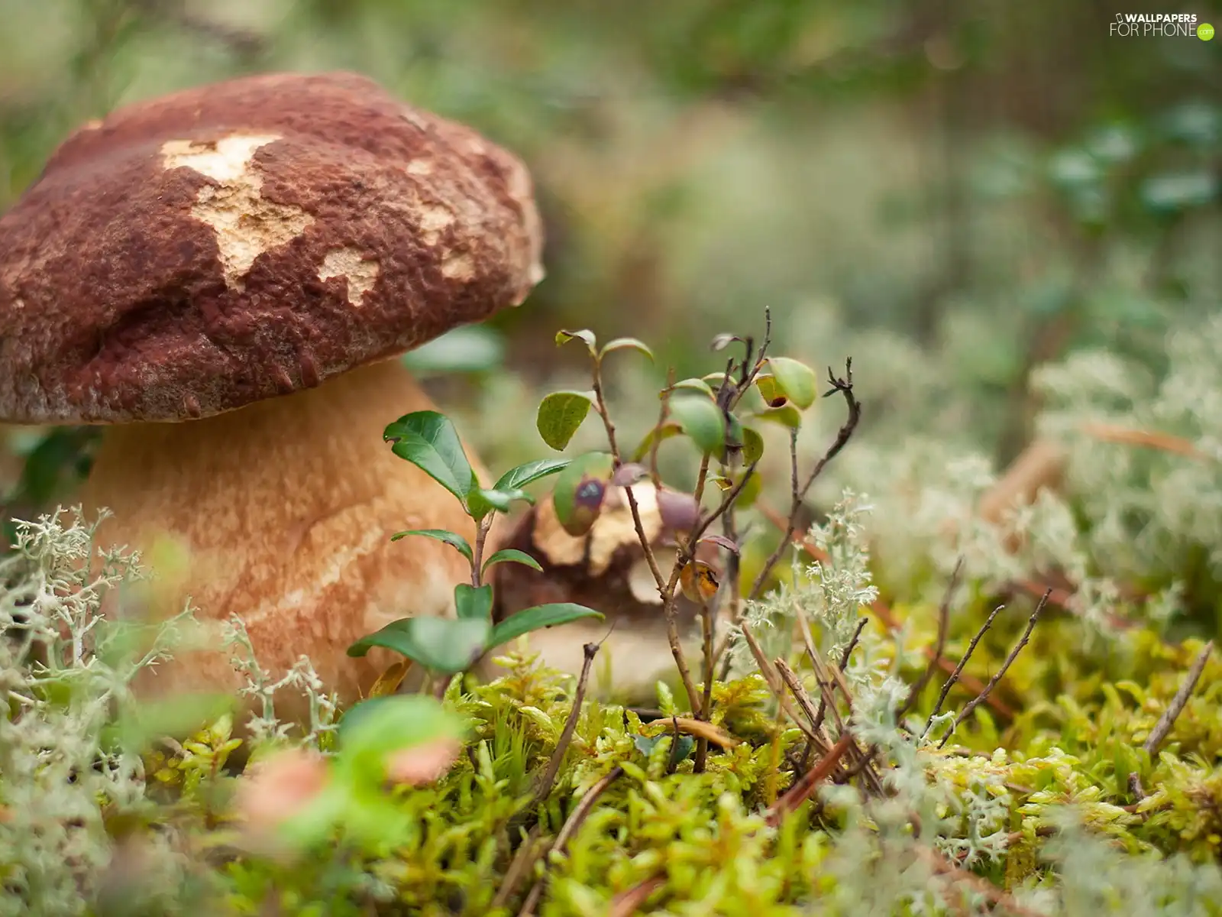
Q: Grasp planning: width of the mushroom stem near x=286, y=530? A rough figure will do. Use a full sentence.
A: The mushroom stem near x=286, y=530 is roughly 0.07 m across.
Q: Please give distance of the thin bare branch near x=816, y=471 from the mushroom stem near x=286, y=530. A rough figure will do. Use a full sentence.
A: distance from the thin bare branch near x=816, y=471 to the mushroom stem near x=286, y=530 is roughly 0.11 m
Q: Along the viewing direction, how far away is the thin bare branch near x=816, y=471? A rough figure will do. Use a full sentence.
A: In this image, the depth of the thin bare branch near x=816, y=471 is roughly 0.20 m.
